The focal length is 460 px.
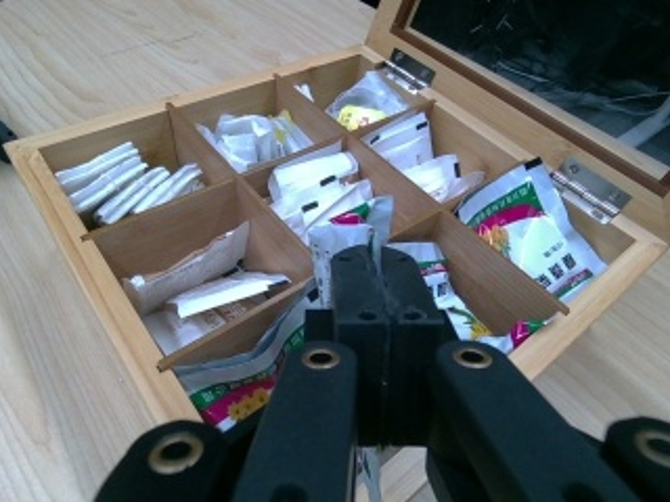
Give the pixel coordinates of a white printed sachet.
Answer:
(340, 231)

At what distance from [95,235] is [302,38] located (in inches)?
14.44

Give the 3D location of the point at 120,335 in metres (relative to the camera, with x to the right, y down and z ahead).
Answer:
(-0.075, 0.030, 0.157)

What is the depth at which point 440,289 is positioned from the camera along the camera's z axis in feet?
0.701

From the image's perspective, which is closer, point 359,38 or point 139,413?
point 139,413

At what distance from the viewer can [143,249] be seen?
20.5 cm

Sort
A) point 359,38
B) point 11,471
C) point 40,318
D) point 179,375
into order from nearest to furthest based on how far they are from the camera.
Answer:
point 179,375 < point 11,471 < point 40,318 < point 359,38

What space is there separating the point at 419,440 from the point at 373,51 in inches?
11.42

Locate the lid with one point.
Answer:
(620,63)

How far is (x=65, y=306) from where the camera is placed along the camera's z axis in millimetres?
244

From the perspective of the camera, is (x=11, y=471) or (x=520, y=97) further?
(x=520, y=97)

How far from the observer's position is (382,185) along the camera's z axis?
24.1 cm

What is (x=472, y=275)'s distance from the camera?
0.708 feet

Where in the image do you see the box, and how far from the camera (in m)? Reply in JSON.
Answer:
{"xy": [114, 304], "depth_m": 0.165}

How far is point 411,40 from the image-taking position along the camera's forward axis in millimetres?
299

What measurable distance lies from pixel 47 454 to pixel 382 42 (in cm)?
30.3

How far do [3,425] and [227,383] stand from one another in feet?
0.400

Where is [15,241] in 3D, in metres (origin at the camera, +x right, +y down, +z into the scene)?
(-0.190, -0.006, 0.268)

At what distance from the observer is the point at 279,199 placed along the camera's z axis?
224 millimetres

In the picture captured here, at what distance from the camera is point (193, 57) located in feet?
1.397
